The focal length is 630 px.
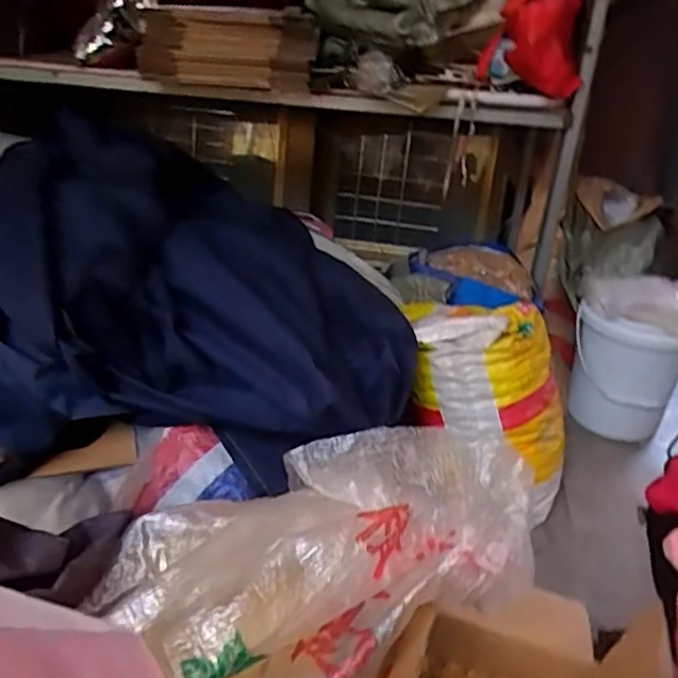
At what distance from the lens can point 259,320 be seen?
106.5cm

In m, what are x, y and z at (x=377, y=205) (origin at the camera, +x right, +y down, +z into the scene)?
(0.144, -0.498, 2.323)

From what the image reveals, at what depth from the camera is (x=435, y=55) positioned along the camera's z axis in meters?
1.521

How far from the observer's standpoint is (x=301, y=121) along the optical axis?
2.232 meters

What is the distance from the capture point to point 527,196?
2.076 meters

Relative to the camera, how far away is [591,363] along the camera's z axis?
1.480m

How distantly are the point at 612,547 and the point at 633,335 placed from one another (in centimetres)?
49.3

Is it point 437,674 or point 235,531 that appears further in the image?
point 437,674

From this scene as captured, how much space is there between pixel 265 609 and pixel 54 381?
22.50 inches

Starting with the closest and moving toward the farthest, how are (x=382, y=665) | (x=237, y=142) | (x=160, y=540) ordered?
(x=382, y=665), (x=160, y=540), (x=237, y=142)

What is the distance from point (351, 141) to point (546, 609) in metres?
1.840

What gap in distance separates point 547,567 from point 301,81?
1.199m

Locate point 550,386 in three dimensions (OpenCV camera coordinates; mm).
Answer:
(428, 97, 1254)

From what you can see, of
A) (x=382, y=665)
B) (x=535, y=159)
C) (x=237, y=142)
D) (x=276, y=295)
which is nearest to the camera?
(x=382, y=665)

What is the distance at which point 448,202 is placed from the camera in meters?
2.345

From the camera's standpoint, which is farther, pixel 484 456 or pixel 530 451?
pixel 530 451

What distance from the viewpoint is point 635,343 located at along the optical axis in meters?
1.410

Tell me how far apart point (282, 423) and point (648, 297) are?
3.068 feet

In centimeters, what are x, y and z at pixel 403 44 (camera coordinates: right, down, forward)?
(15.2, -69.0, 143.6)

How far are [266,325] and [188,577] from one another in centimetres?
44.4

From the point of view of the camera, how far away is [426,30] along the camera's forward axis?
1444mm

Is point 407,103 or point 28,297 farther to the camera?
point 407,103

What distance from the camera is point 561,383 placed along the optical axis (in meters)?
1.636
